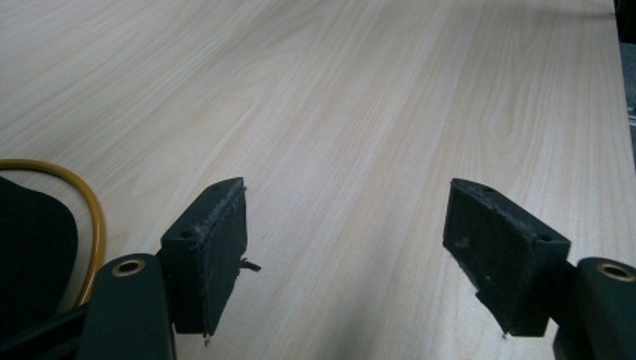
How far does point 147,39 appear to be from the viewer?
279 mm

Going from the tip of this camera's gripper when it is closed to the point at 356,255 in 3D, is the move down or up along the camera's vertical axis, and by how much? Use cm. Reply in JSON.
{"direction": "down", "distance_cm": 2.9}

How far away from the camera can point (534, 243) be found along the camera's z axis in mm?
68

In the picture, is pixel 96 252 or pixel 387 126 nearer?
pixel 96 252

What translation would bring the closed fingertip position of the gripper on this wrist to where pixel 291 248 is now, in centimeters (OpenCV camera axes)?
(-2.3, 2.6, 4.8)

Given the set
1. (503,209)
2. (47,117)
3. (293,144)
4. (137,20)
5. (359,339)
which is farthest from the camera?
(137,20)

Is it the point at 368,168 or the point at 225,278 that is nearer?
the point at 225,278

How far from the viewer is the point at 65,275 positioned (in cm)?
14.3

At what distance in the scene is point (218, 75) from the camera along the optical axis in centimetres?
24.6

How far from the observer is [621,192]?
176 mm

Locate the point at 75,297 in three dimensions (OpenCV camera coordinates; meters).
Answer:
(-0.110, 0.053, 0.146)

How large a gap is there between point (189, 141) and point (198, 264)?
0.508ft

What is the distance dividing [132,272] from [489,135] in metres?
0.205

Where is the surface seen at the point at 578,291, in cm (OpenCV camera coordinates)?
(5.1, 2.2, 6.3)

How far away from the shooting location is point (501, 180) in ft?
0.597

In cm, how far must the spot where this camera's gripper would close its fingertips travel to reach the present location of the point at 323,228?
5.7

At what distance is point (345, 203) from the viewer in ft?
0.577

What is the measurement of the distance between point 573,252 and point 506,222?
115mm

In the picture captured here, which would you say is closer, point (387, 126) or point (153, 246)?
point (153, 246)

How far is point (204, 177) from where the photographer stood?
189 millimetres

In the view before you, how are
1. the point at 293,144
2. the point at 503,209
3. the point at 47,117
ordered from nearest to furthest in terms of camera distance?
1. the point at 503,209
2. the point at 293,144
3. the point at 47,117

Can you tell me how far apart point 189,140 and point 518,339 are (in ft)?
0.664

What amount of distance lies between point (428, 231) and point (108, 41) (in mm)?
301

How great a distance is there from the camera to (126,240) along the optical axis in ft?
0.545

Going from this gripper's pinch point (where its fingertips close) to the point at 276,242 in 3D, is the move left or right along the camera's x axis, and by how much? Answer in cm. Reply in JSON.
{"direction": "left", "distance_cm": 3.0}

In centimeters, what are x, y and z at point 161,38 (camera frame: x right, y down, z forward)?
(-13.6, -12.3, 28.0)

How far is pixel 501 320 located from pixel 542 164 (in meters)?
0.148
